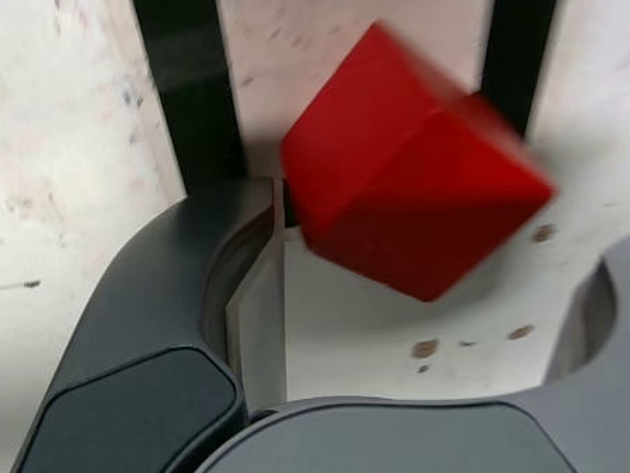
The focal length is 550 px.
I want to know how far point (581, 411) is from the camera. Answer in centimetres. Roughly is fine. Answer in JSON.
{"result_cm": 6}

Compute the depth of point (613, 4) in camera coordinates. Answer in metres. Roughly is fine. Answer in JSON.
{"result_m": 0.14}

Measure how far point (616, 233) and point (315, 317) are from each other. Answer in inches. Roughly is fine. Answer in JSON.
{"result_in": 4}

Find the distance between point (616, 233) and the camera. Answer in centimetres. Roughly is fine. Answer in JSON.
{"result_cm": 20}

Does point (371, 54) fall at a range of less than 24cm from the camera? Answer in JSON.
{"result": true}

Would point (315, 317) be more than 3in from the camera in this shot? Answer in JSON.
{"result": true}

